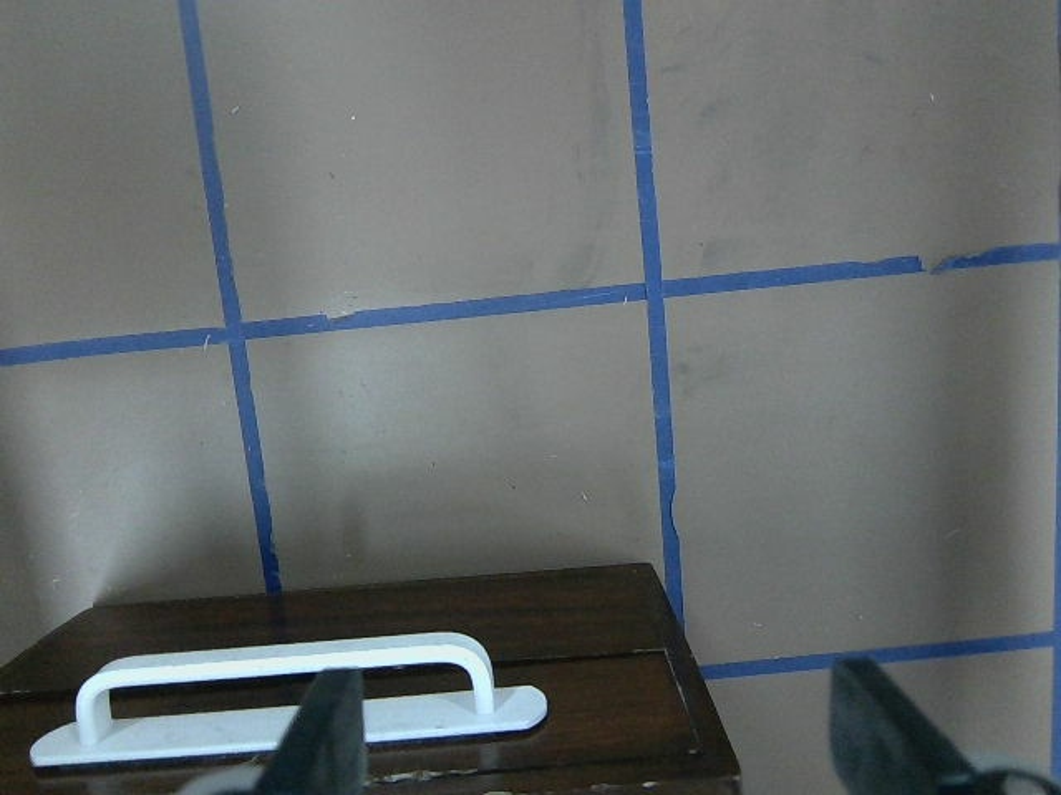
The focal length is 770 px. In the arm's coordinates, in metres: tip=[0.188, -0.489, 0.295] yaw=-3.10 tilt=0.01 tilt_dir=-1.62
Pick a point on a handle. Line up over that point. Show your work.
Handle: at (428, 646)
Where the gripper would land: (558, 450)
Offset right in the picture ~ -0.056 m
Offset up in the picture ~ -0.053 m
Picture right, in the arm's axes = (cos(yaw), sin(yaw)) = (cos(-3.10), sin(-3.10)) = (-0.999, -0.042)
Picture up, in the arm's axes = (-sin(yaw), cos(yaw)) = (0.042, -0.999)
Move = offset right * picture right + offset up * picture up = -0.056 * (-0.999, -0.042) + (-0.053) * (0.042, -0.999) = (0.054, 0.055) m
Target = tip + move = (0.188, -0.489) + (0.054, 0.055) = (0.242, -0.434) m
Length of the move = sqrt(0.054**2 + 0.055**2) = 0.077 m
Lined up already (within 0.02 m)? 0.077 >= 0.02, so no
